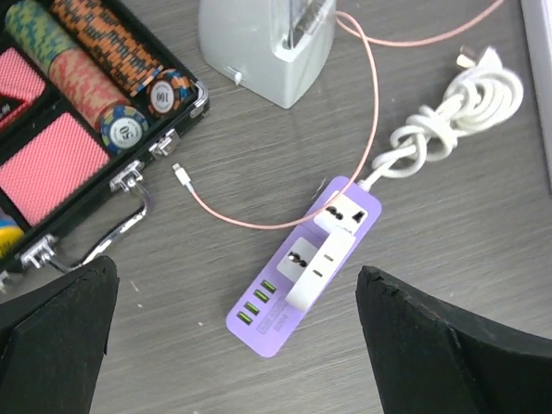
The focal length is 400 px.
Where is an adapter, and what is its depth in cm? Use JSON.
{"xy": [333, 232], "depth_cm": 27.2}
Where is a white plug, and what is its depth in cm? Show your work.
Position in the image: (325, 264)
Edge pixels: (295, 307), (347, 232)
Size in pixels = sqrt((347 - 295)**2 + (307 - 232)**2) = 91 px
Real size ~ 6.1 cm
Depth = focal length * real size / size in pixels = 400 * 6.1 / 91 = 26.8 cm
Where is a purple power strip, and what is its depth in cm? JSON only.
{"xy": [263, 322], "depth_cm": 31.7}
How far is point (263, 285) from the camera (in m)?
0.325
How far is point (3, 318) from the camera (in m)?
0.088
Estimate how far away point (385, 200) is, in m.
0.361
